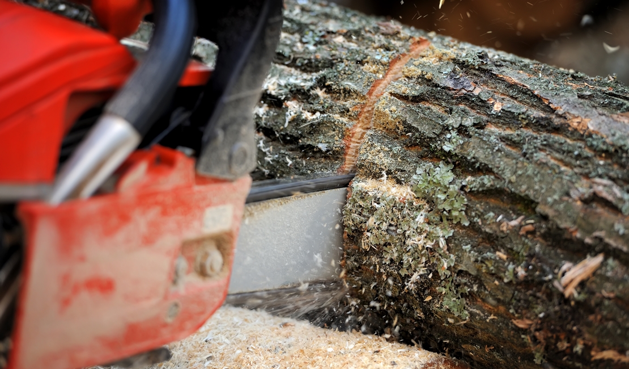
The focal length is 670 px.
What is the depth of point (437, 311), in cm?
62.0
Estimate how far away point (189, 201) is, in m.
0.471
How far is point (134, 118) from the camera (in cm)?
43.3
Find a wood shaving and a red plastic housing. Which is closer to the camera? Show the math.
Wood shaving: pixel (579, 273), depth: about 53.5 cm
Red plastic housing: pixel (124, 265), depth: about 45.0 cm
Depths: 45.0 < 53.5
Closer to the camera: red plastic housing
